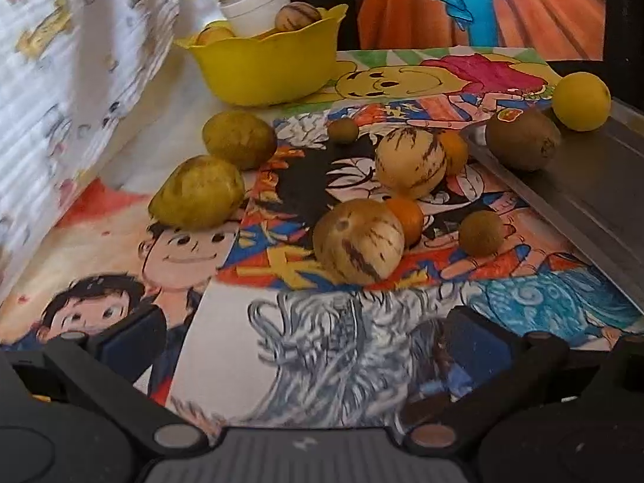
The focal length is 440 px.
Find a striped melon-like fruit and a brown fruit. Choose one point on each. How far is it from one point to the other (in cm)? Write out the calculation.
Striped melon-like fruit: at (408, 157), depth ≈ 28.8 cm
Brown fruit: at (523, 141), depth ≈ 29.4 cm
Difference across the image ≈ 9.4 cm
Depth difference = 29.4 - 28.8 = 0.6 cm
Distance = √(difference across the image² + depth difference²) = √(9.4² + 0.6²) = 9.4 cm
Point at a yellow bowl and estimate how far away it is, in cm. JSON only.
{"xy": [270, 69], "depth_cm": 47.1}
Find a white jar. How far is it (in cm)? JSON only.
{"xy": [250, 10], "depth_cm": 45.9}
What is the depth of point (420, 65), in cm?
58.7
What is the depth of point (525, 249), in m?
0.244
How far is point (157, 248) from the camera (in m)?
0.307
